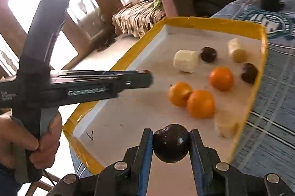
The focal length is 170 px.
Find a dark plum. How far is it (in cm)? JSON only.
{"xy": [171, 143], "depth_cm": 10.7}
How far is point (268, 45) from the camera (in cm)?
26.8
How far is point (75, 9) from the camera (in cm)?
235.1
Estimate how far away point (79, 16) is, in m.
2.458
